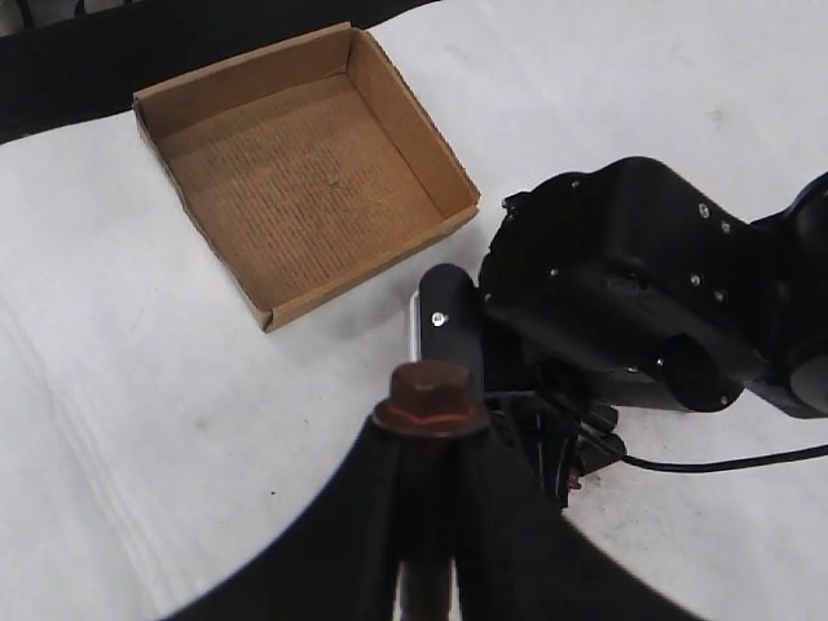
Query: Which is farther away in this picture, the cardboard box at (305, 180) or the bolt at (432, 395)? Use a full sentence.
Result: Between the bolt at (432, 395) and the cardboard box at (305, 180), the one that lies farther from the camera is the cardboard box.
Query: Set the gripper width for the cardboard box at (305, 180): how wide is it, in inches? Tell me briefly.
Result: Width-wise, the cardboard box at (305, 180) comes in at 6.5 inches.
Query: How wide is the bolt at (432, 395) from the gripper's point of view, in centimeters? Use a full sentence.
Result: The physical width of the bolt at (432, 395) comes out to 1.6 centimeters.
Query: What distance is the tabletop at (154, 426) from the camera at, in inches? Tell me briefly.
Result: The depth of the tabletop at (154, 426) is 13.5 inches.
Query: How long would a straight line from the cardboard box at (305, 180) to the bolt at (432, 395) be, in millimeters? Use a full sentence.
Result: As the crow flies, the cardboard box at (305, 180) to the bolt at (432, 395) is 336 millimeters.
